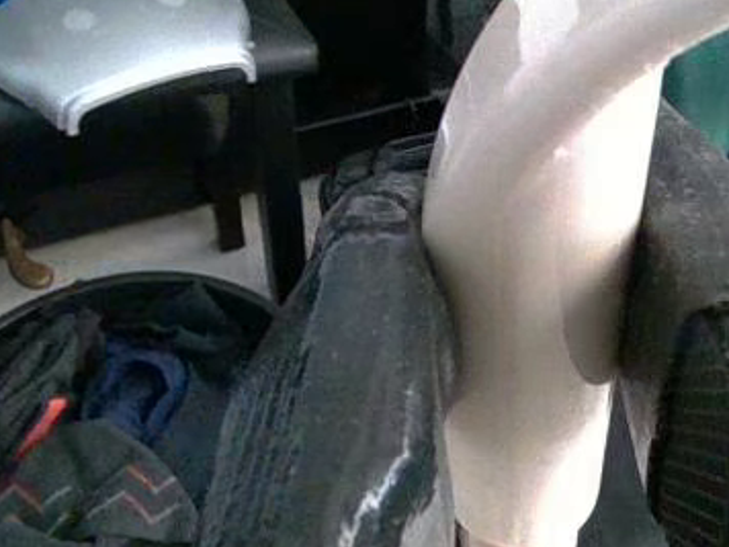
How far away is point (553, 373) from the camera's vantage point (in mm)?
82

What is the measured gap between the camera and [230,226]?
1027 mm

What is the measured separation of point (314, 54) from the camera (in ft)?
1.897

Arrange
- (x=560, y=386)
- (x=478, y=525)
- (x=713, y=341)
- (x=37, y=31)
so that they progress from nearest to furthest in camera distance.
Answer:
(x=713, y=341) < (x=560, y=386) < (x=478, y=525) < (x=37, y=31)

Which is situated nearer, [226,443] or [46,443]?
[226,443]

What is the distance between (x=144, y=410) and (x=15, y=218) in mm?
498

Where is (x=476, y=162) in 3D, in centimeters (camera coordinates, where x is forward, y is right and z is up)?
(6.7, 0.9, 0.9)

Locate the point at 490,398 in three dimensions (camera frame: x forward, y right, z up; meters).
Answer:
(0.087, 0.013, -0.013)

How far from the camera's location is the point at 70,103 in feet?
1.596

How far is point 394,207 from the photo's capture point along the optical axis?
0.079 metres

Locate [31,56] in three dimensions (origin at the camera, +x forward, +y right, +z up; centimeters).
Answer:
(50.0, -19.7, 13.0)

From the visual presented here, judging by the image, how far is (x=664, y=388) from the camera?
2.68 inches

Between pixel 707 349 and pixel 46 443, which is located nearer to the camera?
pixel 707 349

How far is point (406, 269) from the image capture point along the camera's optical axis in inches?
2.76

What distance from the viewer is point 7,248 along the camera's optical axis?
0.968m

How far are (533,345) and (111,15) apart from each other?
0.492m

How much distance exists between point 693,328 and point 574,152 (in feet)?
0.055

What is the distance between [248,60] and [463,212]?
1.584 feet

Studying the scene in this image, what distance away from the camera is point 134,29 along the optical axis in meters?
0.506

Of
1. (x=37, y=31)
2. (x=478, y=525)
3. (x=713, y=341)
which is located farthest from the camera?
(x=37, y=31)

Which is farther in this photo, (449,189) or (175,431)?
(175,431)

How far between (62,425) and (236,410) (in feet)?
1.767
